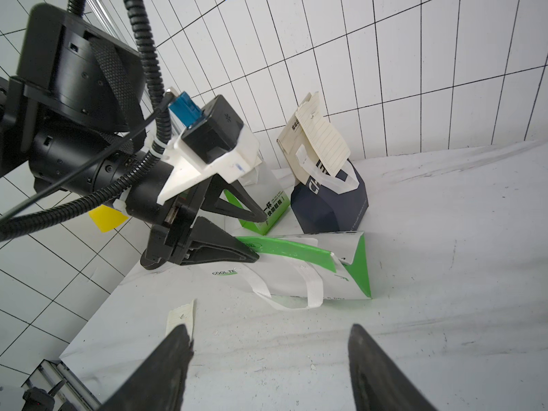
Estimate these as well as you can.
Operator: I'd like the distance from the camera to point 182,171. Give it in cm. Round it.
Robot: 18 cm.
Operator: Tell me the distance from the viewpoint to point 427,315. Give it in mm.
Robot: 341 mm.
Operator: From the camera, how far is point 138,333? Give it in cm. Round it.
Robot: 53 cm.
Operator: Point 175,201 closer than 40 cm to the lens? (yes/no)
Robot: Yes.
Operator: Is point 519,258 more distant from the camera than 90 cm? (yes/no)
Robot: No.
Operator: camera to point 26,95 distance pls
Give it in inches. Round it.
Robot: 6 in.
